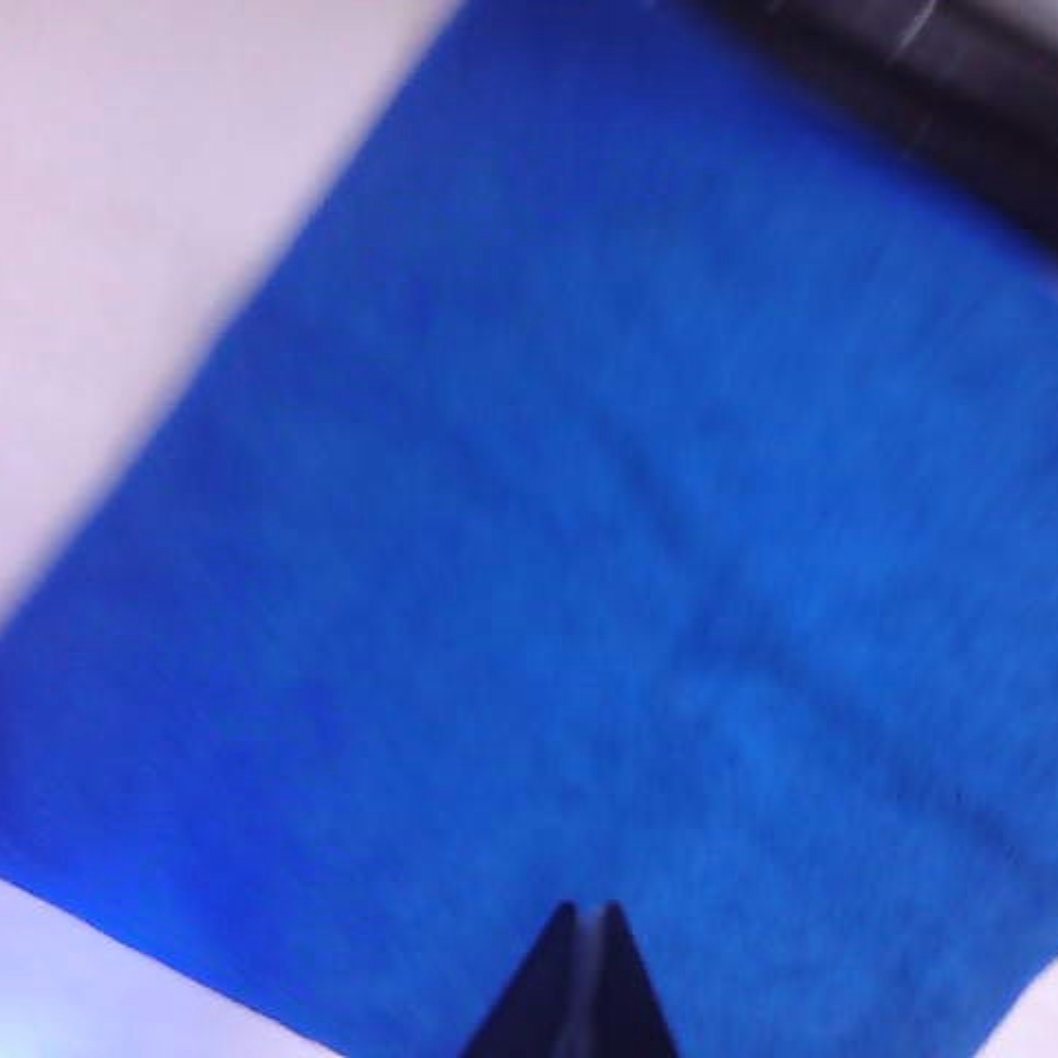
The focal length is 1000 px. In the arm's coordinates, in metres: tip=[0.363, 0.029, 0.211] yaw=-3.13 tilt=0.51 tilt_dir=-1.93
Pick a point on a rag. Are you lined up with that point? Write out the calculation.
Rag: pixel (668, 596)
Spot straight below the gripper: (525, 610)
Error right in the image: about 0.039 m
Error up in the image: about 0.004 m
Image right, in the arm's axes = (cos(yaw), sin(yaw)) = (cos(-3.13), sin(-3.13)) = (-1.000, -0.012)
Image up, in the arm's axes = (-sin(yaw), cos(yaw)) = (0.012, -1.000)
Move = error right * image right + error up * image up = 0.039 * (-1.000, -0.012) + 0.004 * (0.012, -1.000) = (-0.039, -0.004) m
Target = tip + move = (0.363, 0.029) + (-0.039, -0.004) = (0.324, 0.025) m
Length of the move = sqrt((-0.039)^2 + (-0.004)^2) = 0.039 m
Lined up (within 0.02 m)? 0.039 >= 0.02, so no
